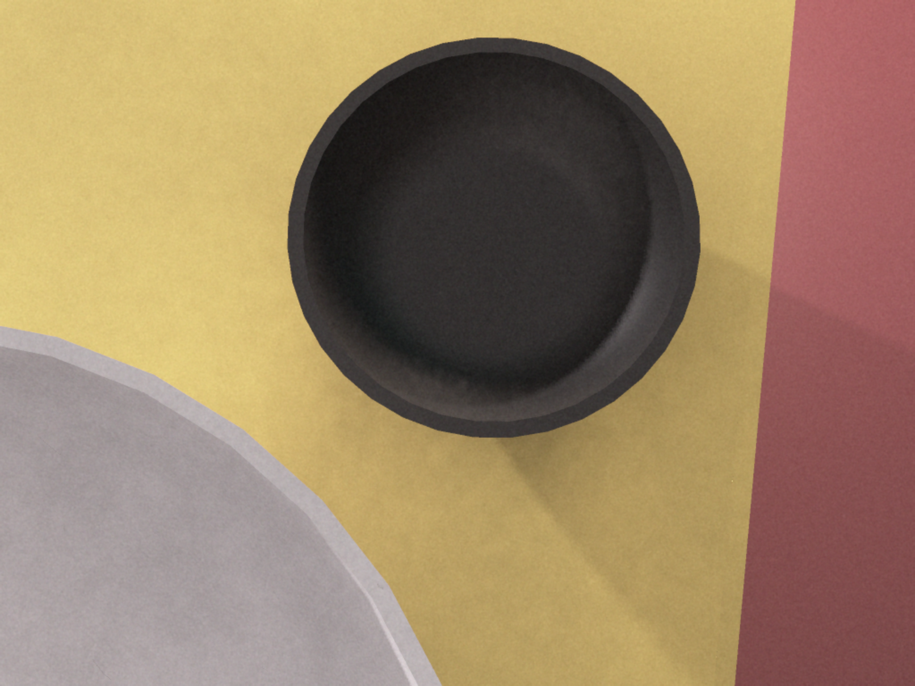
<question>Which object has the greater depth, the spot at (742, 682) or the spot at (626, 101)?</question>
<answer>The spot at (742, 682)</answer>
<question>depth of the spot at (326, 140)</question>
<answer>About 0.236m</answer>
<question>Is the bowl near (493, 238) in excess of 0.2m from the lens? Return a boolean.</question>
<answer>True</answer>
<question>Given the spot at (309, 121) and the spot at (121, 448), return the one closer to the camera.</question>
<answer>The spot at (121, 448)</answer>
